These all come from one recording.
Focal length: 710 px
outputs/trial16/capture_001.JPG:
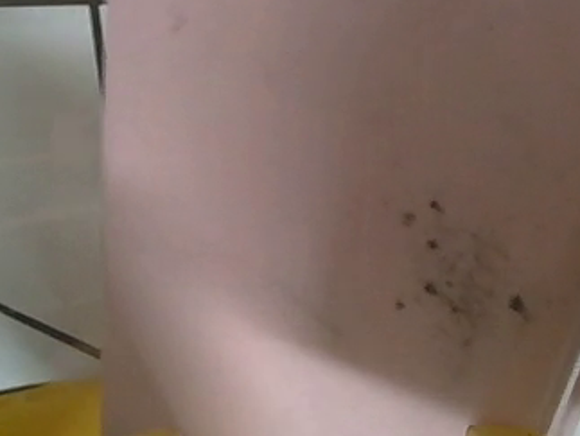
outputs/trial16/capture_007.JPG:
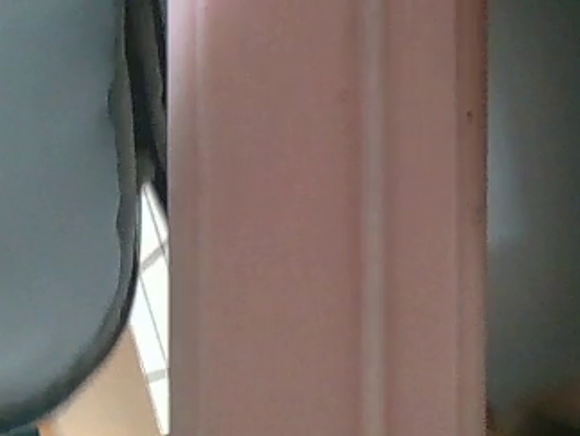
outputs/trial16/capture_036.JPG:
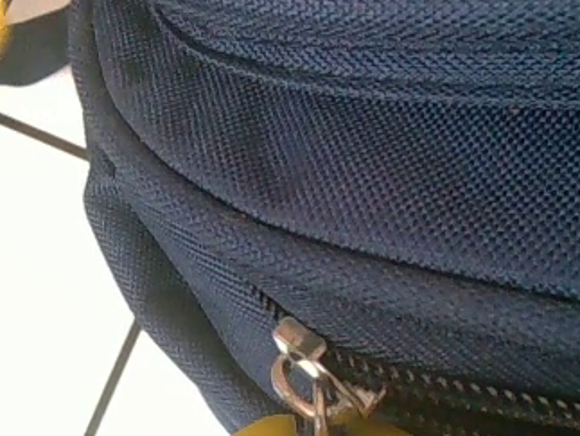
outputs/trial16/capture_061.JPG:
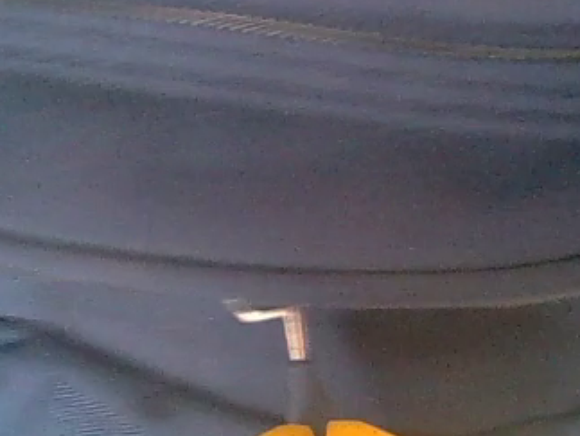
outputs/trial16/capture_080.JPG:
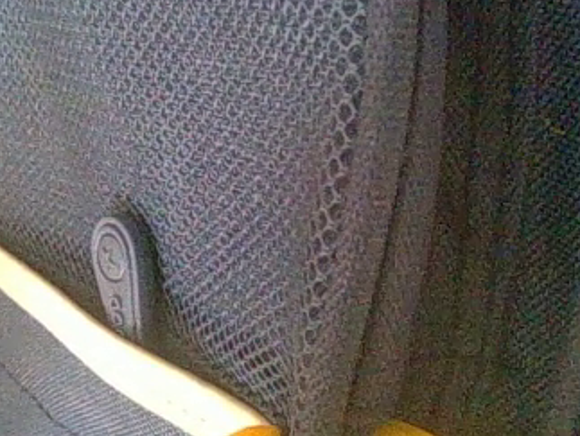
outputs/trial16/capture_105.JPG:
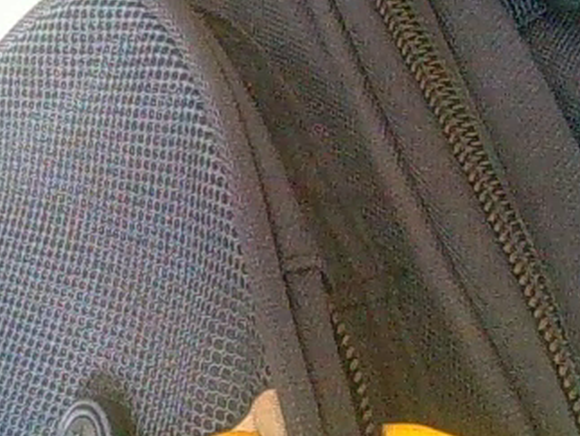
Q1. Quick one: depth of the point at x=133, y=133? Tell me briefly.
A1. 0.115 meters.

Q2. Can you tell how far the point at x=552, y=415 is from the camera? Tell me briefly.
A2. About 0.100 meters.

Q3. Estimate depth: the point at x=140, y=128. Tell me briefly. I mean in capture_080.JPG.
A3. Roughly 0.107 meters from the viewpoint.

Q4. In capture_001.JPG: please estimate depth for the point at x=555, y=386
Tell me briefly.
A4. Depth: 0.086 meters.

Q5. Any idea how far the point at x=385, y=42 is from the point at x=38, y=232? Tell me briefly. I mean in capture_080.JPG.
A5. Best guess: 0.099 meters.

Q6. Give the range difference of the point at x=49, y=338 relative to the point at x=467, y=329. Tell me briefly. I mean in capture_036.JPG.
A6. Just about 0.154 meters.

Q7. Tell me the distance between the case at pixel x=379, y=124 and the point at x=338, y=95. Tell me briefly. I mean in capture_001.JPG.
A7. 0.007 meters or so.

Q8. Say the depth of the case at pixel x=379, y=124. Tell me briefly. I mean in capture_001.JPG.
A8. 0.091 meters or so.

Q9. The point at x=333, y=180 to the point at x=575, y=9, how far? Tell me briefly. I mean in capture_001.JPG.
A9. Around 0.038 meters, point to point.

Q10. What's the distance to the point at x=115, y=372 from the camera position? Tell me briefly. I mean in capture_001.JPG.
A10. About 0.144 meters from the camera.

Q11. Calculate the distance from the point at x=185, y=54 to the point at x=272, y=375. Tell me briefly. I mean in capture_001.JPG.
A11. Looks like 0.052 meters.

